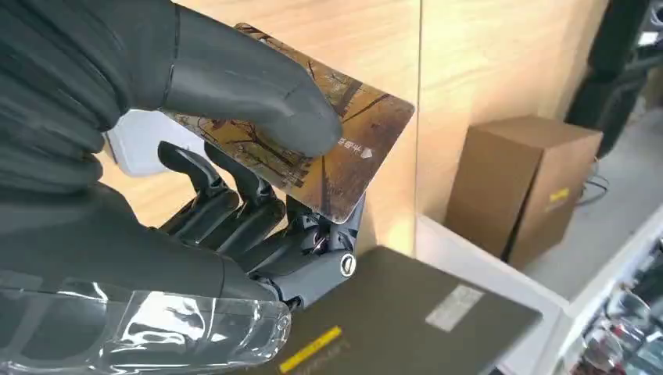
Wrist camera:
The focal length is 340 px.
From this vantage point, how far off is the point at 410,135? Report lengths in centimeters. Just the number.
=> 46.4
